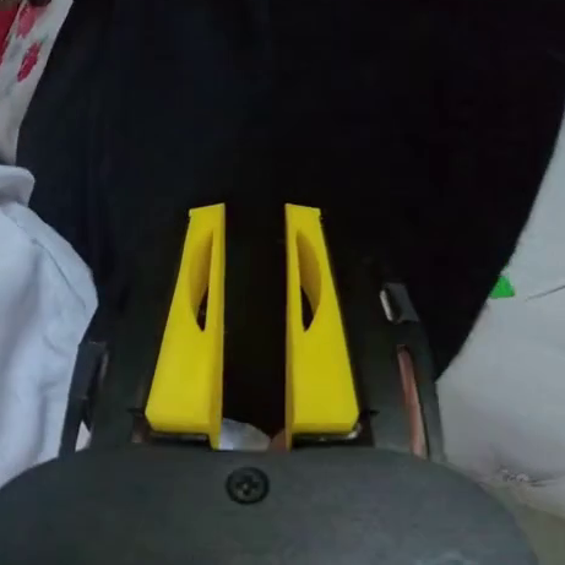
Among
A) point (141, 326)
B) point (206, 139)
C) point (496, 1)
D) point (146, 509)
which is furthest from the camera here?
point (206, 139)

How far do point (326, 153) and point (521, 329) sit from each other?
14.0 centimetres

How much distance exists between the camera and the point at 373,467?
54 mm

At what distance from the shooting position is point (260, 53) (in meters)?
0.195

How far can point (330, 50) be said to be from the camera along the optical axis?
176mm

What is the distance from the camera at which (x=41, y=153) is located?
30.4 cm

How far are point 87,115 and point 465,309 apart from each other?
0.342m

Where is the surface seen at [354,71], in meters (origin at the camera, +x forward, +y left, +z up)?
(0.171, -0.045, 0.118)

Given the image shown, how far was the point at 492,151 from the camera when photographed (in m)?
0.148

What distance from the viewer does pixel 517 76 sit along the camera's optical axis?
135mm

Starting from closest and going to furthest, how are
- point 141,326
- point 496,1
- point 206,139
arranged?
1. point 141,326
2. point 496,1
3. point 206,139

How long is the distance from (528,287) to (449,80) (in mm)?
113

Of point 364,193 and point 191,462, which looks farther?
point 364,193

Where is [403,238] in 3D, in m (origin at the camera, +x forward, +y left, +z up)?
(0.170, -0.062, 0.021)

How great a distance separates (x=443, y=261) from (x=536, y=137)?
8.0cm

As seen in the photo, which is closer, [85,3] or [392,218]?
[392,218]

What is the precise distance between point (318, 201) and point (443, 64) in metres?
0.104

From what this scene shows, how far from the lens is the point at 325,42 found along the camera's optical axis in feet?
0.577

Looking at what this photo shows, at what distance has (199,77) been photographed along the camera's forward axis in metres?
0.215

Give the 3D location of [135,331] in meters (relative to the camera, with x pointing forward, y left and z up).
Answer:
(0.076, 0.034, -0.012)

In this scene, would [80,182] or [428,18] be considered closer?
[428,18]

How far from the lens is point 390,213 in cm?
17.2

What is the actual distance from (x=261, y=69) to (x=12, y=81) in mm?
543
